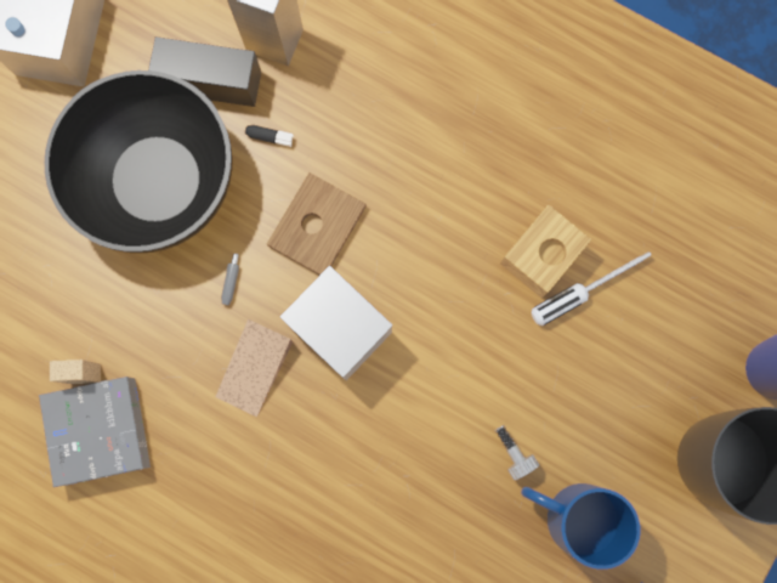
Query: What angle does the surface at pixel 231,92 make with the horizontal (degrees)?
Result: approx. 90°
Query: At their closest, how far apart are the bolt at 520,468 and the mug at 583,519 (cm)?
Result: approx. 1cm
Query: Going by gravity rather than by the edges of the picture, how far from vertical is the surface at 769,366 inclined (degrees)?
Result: approx. 6°
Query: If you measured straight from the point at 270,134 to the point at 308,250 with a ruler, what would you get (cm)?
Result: approx. 13cm
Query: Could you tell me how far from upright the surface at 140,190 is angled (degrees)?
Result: approx. 90°
